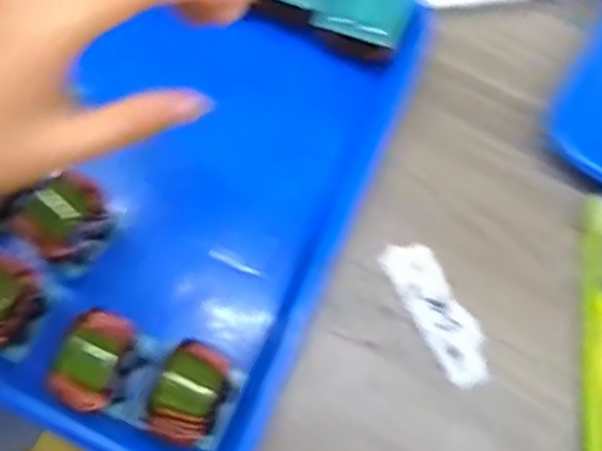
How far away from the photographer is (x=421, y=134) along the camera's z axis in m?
0.45

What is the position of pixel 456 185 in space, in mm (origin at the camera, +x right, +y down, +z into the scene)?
(94, -26, 447)

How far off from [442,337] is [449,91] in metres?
0.15

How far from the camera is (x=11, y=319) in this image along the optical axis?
382 mm

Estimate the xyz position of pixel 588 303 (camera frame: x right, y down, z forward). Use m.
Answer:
(0.164, 0.043, 0.437)

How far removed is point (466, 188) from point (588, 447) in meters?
0.15

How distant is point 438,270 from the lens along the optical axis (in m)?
0.43

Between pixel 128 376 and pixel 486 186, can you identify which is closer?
pixel 128 376

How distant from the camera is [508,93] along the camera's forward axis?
0.45 meters

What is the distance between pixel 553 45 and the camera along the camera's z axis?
1.614 feet

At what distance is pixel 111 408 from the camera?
0.39 metres

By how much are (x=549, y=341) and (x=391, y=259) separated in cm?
9.8

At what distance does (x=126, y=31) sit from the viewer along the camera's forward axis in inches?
16.49

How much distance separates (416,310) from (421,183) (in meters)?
0.08

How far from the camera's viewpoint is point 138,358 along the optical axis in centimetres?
39.2

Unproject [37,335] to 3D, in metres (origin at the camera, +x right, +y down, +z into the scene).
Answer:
(-0.147, 0.061, 0.396)

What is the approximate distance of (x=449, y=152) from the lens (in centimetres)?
44.7

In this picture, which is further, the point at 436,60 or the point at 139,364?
the point at 436,60

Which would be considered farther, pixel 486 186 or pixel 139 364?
pixel 486 186

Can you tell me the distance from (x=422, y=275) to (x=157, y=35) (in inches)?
8.47

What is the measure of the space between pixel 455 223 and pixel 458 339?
7.0 cm
